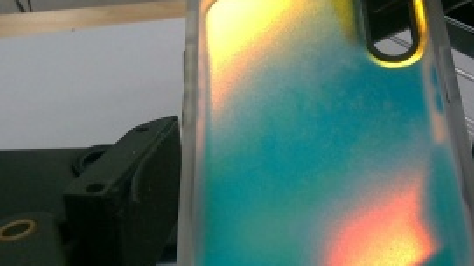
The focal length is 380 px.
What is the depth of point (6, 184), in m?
0.190
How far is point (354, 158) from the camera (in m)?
0.086
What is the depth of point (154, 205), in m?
0.077
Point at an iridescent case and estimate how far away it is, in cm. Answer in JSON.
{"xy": [334, 252], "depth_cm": 7.9}
